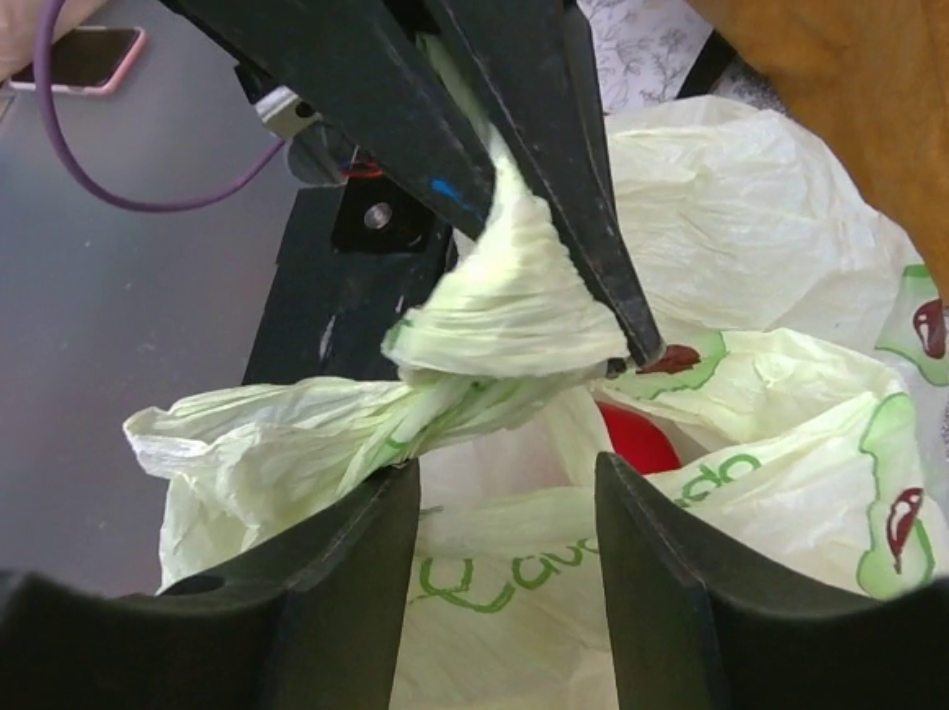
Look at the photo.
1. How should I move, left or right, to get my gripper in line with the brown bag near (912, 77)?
right
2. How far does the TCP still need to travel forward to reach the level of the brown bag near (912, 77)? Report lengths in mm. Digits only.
179
